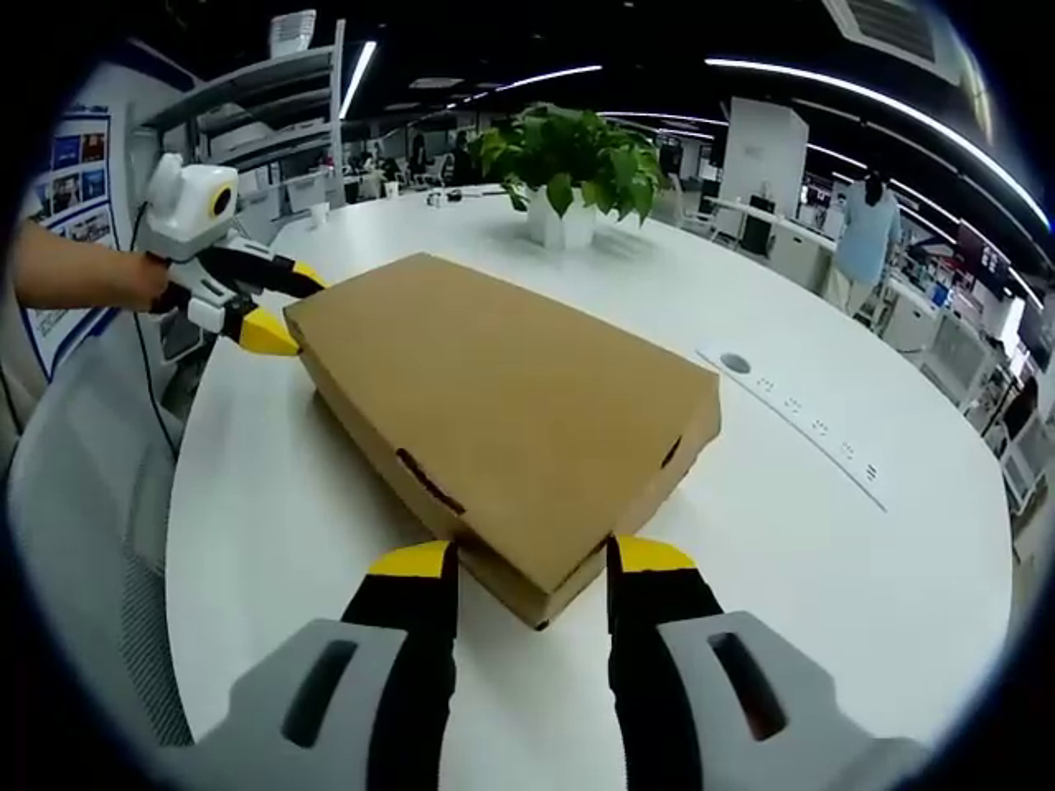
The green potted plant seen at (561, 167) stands 255 mm high.
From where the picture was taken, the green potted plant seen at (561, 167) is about 505 mm away.
